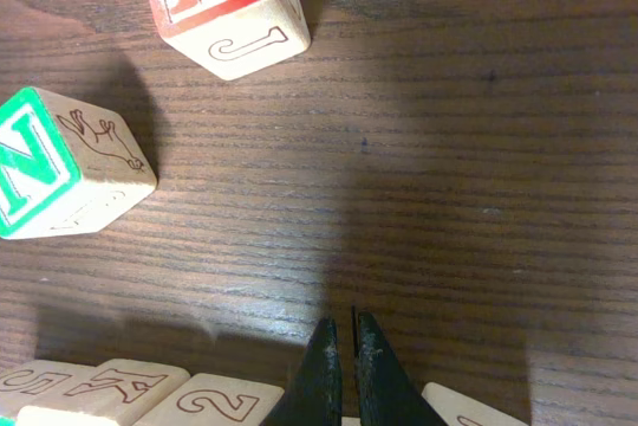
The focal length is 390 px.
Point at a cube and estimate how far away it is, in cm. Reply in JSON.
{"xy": [59, 172], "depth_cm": 9.2}
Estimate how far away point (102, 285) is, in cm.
12.5
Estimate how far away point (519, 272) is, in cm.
10.2
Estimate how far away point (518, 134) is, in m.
0.101
